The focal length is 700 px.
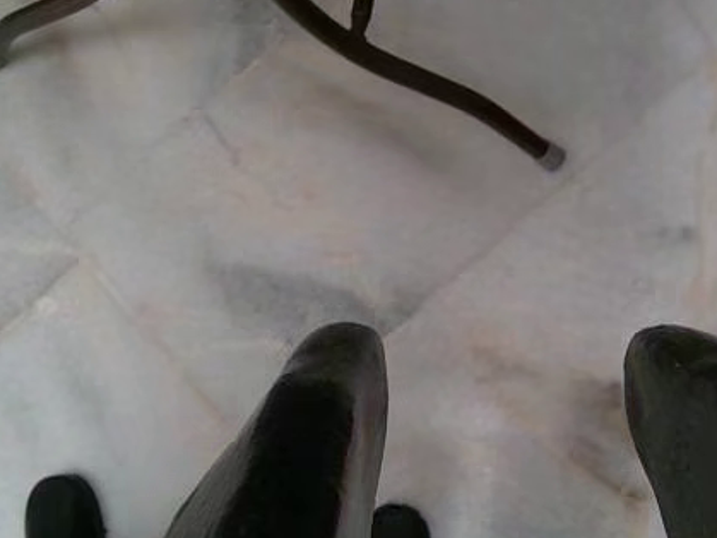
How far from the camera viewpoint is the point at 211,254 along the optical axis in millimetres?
724

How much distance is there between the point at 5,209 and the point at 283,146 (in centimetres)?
30.6

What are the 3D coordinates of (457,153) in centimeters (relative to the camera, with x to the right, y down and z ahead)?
(10.5, -12.1, 72.5)

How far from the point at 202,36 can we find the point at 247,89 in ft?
0.288

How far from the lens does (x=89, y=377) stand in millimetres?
704

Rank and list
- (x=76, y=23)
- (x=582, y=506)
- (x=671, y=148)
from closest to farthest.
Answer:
1. (x=582, y=506)
2. (x=671, y=148)
3. (x=76, y=23)

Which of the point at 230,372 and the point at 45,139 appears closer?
the point at 230,372

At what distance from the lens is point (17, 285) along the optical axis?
74.0 centimetres

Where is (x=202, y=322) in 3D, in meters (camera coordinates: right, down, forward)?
(-0.157, 0.055, 0.706)

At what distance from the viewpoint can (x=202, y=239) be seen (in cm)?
73.0

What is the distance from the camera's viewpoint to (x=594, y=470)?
0.631m

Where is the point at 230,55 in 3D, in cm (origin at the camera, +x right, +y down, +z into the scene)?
(-14.2, -23.7, 78.6)

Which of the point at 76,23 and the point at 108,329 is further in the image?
the point at 76,23

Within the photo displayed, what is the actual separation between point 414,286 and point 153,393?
0.281 meters

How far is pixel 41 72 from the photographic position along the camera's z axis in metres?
0.811

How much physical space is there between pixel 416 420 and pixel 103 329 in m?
0.331

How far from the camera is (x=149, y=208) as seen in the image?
74.6 cm

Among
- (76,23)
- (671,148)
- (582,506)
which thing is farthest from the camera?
(76,23)

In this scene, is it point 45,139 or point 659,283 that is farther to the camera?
point 45,139

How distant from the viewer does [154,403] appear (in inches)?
27.15

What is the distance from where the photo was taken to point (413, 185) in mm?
720

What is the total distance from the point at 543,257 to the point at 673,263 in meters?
0.131

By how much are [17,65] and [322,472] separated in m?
0.884
